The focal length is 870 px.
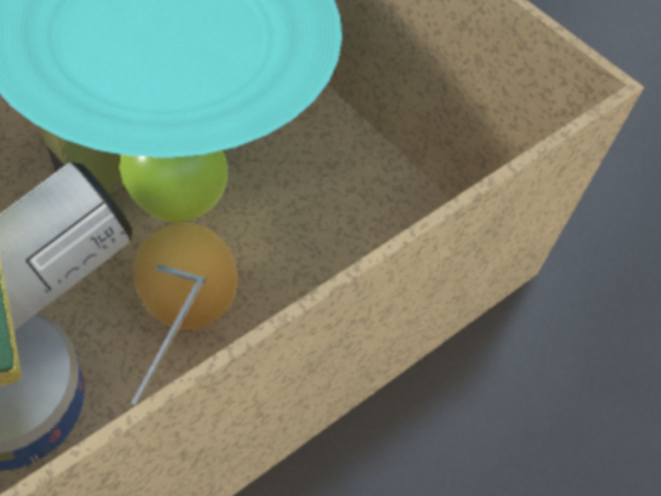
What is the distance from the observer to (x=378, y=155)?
606 mm

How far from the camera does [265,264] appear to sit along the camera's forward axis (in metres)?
0.549

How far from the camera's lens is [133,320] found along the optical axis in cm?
51.7

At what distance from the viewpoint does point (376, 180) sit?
594mm

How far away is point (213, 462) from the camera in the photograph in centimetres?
40.6

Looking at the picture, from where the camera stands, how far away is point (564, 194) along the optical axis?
47.5 centimetres

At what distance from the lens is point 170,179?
0.470 metres

